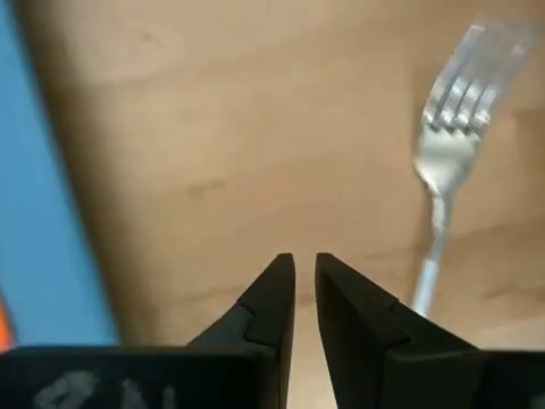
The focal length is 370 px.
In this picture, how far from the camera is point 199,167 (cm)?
14.4 cm
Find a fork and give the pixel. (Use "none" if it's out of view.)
443,170
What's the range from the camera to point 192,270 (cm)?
15.1 cm
